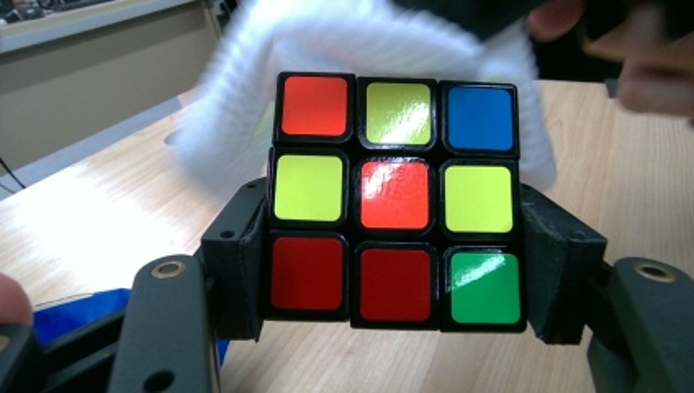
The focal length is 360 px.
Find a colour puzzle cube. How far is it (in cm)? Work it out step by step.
Location: (396, 210)
Edge pixels: (266, 197), (518, 207)
Span in pixels = sqrt((518 - 266)^2 + (207 - 197)^2) = 252 px
Real span ≈ 5.7 cm
Distance = focal length * real span / span in pixels = 360 * 5.7 / 252 = 8.1 cm
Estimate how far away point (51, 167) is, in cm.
127.7
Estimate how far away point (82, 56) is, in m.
1.289
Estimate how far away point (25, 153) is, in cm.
120.8
